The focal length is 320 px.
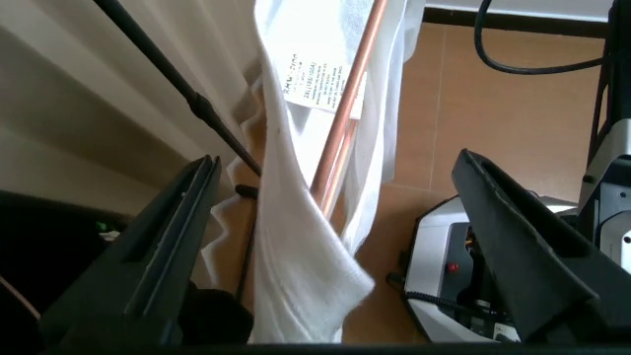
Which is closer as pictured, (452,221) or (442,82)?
(452,221)

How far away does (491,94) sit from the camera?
1.34 meters

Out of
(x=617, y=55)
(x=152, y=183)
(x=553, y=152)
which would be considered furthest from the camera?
(x=553, y=152)

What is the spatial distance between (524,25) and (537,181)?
0.68m

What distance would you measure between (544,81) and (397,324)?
115.0 centimetres

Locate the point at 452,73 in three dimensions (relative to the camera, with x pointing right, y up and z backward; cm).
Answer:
(60.8, 45.8, -139.4)

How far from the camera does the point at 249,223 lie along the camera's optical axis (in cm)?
131.0

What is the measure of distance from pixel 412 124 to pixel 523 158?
17.38 inches

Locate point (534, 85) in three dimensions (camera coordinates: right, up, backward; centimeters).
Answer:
(92.3, 38.6, -131.9)

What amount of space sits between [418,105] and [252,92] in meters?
0.71

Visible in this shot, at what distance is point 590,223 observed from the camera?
401 mm

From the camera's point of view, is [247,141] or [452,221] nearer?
[452,221]

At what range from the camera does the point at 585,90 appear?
4.200 feet

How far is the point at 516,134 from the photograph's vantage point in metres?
1.27

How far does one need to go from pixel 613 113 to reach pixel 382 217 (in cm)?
89.0

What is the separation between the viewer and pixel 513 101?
131.5 centimetres

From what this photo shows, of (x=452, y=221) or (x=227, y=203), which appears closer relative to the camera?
(x=452, y=221)

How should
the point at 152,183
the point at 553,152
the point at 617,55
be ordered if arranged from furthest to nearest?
1. the point at 553,152
2. the point at 152,183
3. the point at 617,55

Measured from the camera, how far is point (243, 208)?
1339 millimetres

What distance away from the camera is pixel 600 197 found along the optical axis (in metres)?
0.40

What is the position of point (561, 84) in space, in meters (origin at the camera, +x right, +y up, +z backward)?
(1.021, 0.386, -1.302)

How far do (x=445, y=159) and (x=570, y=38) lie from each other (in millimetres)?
760

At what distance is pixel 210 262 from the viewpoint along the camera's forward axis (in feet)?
4.21
